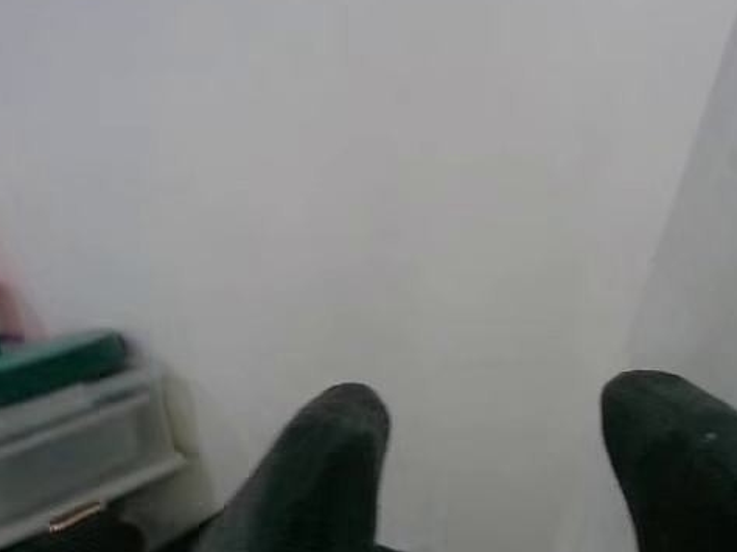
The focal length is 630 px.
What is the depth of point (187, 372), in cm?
88.6
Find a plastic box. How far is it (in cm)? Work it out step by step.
Position in the image: (72, 448)
Opposite edges: (35, 402), (71, 511)
Size in the image = √((71 − 35)² + (511 − 402)²) = 115 px
Actual size ≈ 15.6 cm
Distance from the camera = focal length × actual size ÷ size in the image = 630 × 15.6 ÷ 115 = 85.5 cm
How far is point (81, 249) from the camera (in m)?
0.894
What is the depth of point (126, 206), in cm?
82.8
